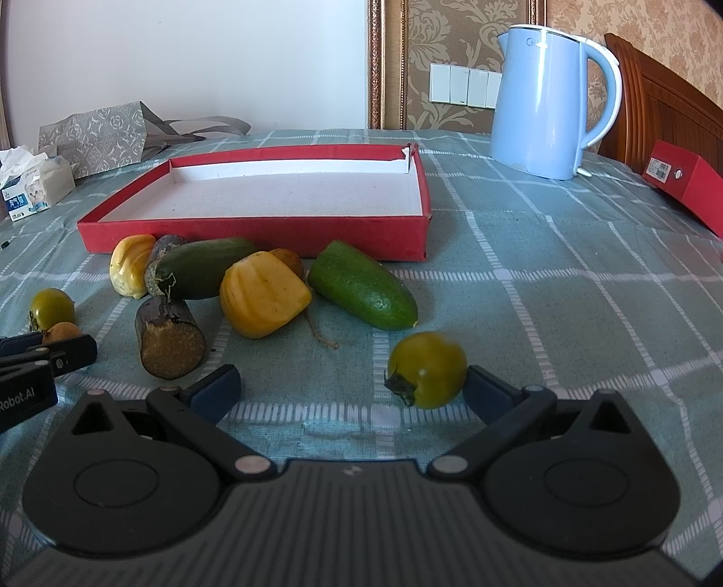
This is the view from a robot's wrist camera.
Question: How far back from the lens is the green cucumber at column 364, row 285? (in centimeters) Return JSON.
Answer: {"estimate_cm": 17.6}

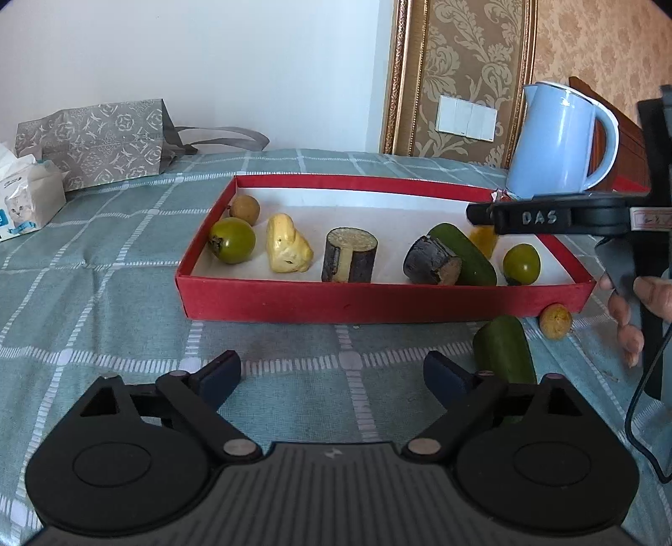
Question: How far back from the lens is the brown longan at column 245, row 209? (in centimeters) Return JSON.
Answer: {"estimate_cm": 26.6}

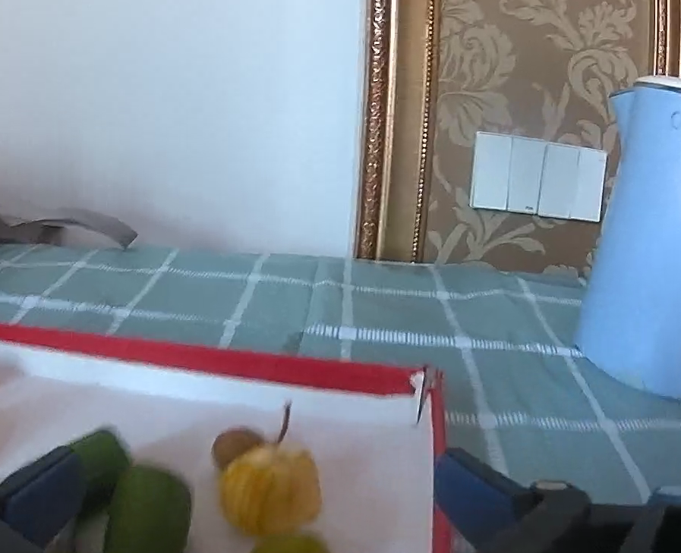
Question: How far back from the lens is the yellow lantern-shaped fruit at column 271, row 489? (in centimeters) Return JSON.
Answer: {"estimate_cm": 22.2}

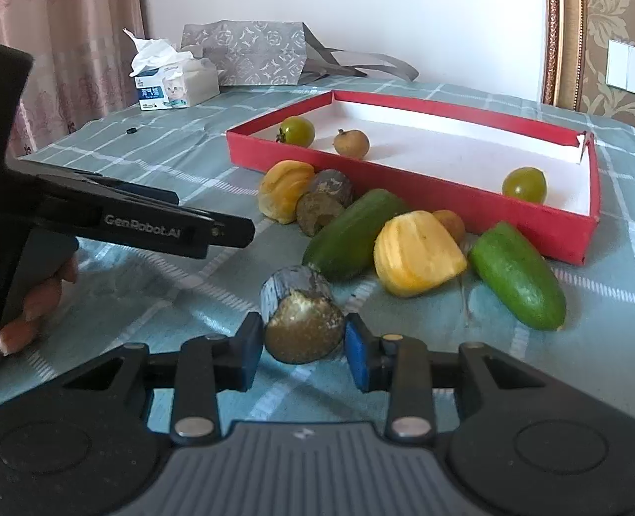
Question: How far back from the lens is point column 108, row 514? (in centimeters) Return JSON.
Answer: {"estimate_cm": 3.5}

